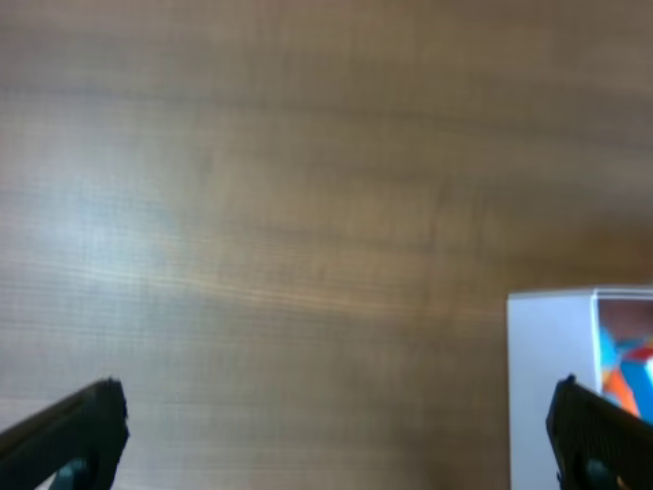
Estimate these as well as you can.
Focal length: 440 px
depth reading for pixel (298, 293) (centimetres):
30.0
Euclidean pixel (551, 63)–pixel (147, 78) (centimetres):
30.7
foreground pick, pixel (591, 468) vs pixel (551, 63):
pixel (591, 468)
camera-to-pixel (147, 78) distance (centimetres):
31.4
